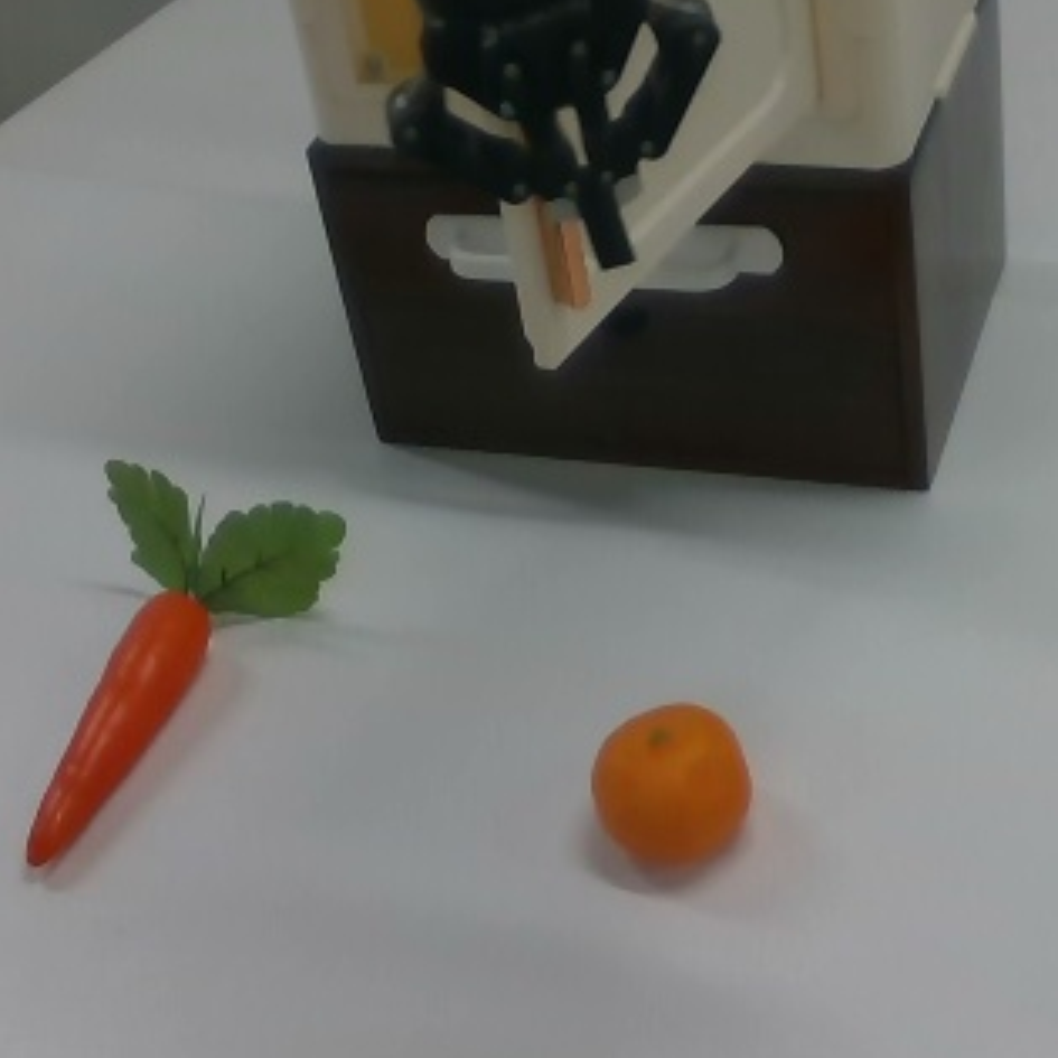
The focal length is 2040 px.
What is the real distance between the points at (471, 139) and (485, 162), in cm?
1.2
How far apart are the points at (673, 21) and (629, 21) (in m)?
0.019
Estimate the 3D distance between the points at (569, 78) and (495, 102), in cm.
2.8
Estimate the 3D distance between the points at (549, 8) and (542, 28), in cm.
3.2
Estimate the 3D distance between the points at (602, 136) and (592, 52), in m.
0.036
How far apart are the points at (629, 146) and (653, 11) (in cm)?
5.4
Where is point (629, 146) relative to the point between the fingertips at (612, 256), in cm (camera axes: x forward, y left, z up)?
-3.6, -0.7, 4.0
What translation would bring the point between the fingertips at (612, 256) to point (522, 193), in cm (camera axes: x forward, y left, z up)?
-4.0, 3.3, 2.2
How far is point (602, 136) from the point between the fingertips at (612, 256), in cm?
6.6
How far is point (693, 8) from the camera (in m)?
0.740
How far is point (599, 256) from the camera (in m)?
0.781
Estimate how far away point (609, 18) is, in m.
0.724
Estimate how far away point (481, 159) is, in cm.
74.7
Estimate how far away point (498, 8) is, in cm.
68.7
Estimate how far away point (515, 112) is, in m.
0.732
